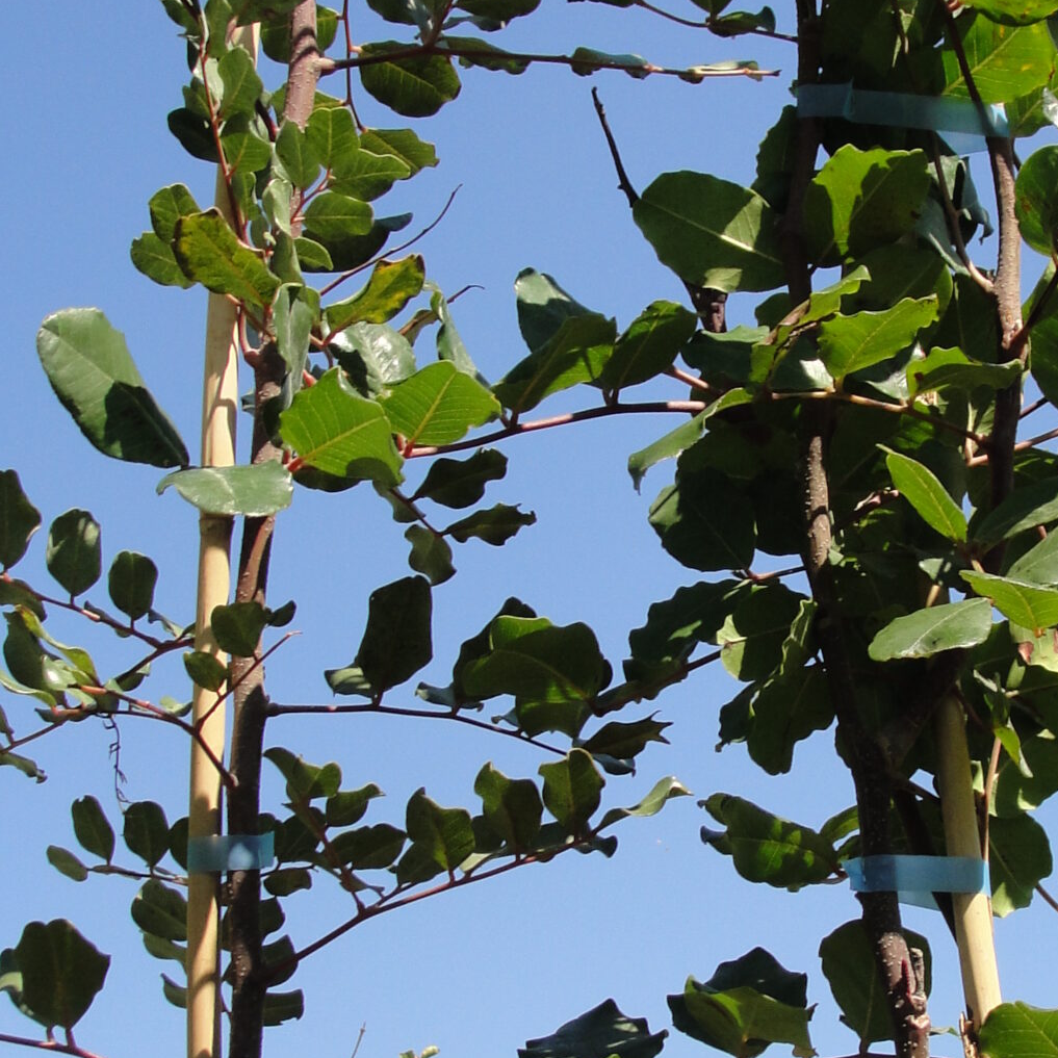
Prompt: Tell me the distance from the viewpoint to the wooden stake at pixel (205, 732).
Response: 75.8 cm, roughly.

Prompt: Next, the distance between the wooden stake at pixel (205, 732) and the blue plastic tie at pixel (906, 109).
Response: About 34.8 cm.

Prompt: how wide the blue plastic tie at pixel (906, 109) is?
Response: About 1.3 cm.

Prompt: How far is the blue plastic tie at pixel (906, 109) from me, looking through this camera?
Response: Looks like 81.4 cm.

